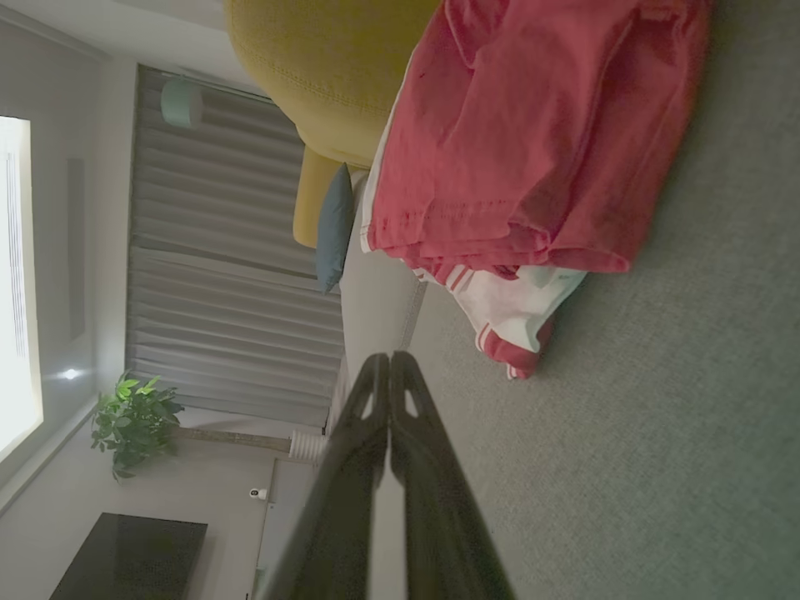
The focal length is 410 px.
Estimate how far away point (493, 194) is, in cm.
18.2
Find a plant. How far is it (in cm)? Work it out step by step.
Position in the image: (135, 422)
Edges: (115, 385), (153, 455)
Size in the image = √((153 - 115)² + (455 - 385)²) = 80 px
True size ≈ 67.3 cm
Depth = focal length · true size / size in the image = 410 · 67.3 / 80 = 344.9 cm
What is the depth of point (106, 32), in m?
2.160
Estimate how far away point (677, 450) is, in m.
0.135
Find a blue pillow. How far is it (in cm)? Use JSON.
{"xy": [338, 205], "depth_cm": 173.9}
